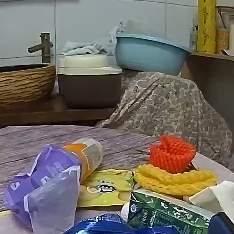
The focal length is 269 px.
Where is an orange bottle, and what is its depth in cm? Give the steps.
Position in the image: (86, 153)
Endpoints: (78, 140), (95, 170)
Size in the image = sqrt((95 - 78)^2 + (170 - 140)^2) = 34 px
Physical size: about 5.3 cm
Distance = focal length * physical size / size in the image = 269 * 5.3 / 34 = 41.9 cm
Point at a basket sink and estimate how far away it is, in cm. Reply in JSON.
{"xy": [9, 83], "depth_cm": 89.7}
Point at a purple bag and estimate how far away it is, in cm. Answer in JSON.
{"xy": [46, 192], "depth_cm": 29.4}
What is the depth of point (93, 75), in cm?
87.9
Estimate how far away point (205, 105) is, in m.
1.048
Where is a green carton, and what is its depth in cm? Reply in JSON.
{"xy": [170, 218], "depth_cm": 28.7}
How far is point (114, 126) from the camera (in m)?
0.964
